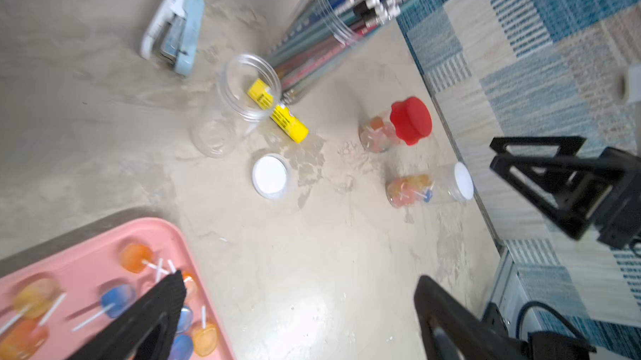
Operator: To line the jar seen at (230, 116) up vertically with the white lid seen at (464, 179) in the picture, must the jar slide to the left?
Robot: No.
Operator: In OpenGL-style texture coordinates with v = 0 at the bottom of the image, which has the smaller v, the white lid seen at (464, 179) or the red lid seen at (409, 117)?
Robot: The white lid.
Operator: Which way should a virtual pan shift the view, right or left, so that the white lid seen at (464, 179) drifts toward the centre?
Robot: Right.
Operator: Under the rule 'ignore the jar unless it is the farther of it and the white lid seen at (464, 179) from the lens', is the jar ignored?
Robot: Yes.
Operator: Plotting raw top-origin pixel (x, y) centers on a standard y-up chart, which point sits nearer the chart's bottom, the red lid seen at (409, 117) or the white lid seen at (464, 179)?
Robot: The red lid.
